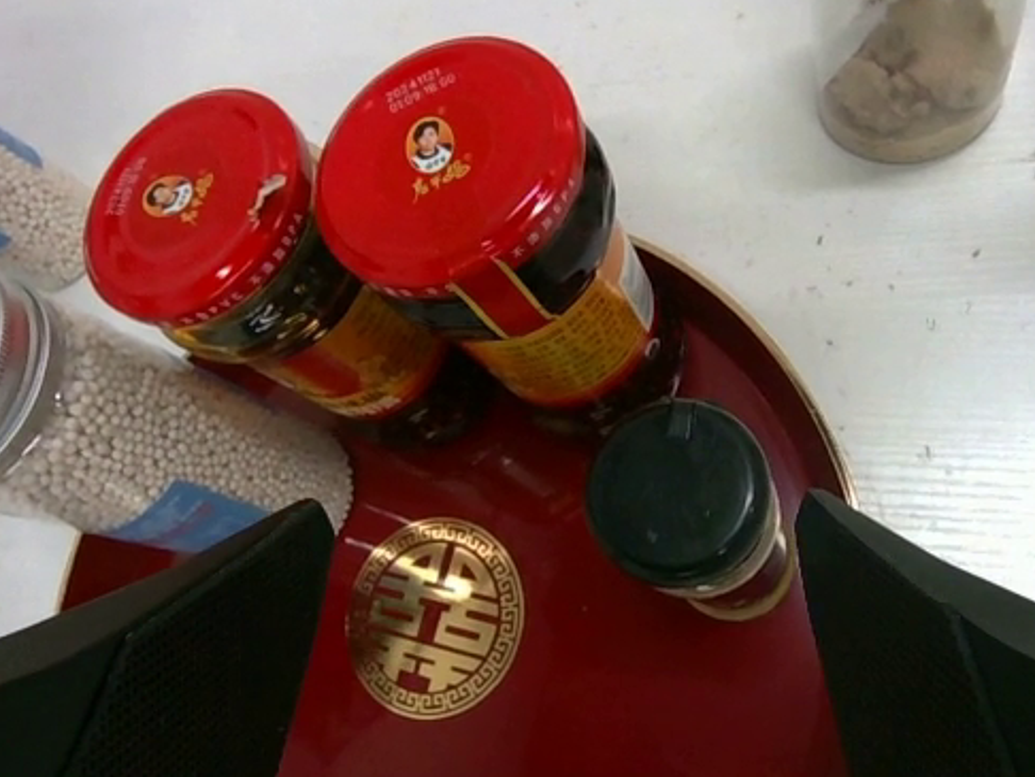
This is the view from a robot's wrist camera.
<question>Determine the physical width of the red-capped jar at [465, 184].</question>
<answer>About 58 mm, judging by the image.</answer>
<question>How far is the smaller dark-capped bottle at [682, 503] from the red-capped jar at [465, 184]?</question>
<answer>Just about 83 mm.</answer>
